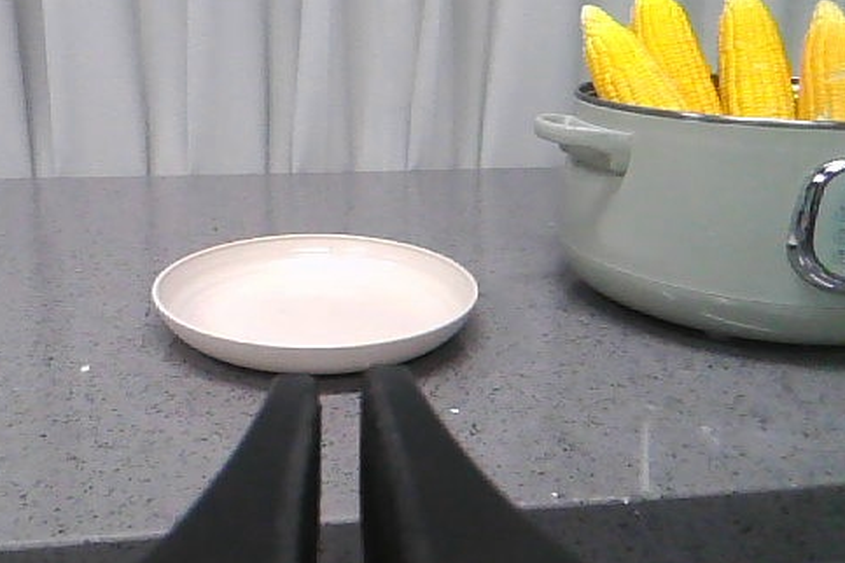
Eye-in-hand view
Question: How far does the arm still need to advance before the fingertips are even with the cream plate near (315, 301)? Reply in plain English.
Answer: 40.1 centimetres more.

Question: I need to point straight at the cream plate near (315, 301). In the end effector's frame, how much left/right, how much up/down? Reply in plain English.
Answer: Move the gripper 0.7 centimetres to the left and 19.1 centimetres down.

